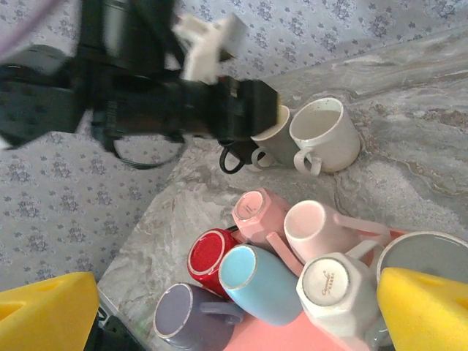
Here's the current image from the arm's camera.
**Question:** To touch the red mug at (207, 252) and then the white mug at (332, 148), should the gripper travel to the left or right?
**Answer:** right

**Question:** If the photo is rotated 180 degrees, on which side of the red mug at (207, 252) does the white mug at (332, 148) appear, left or right?
**Answer:** left

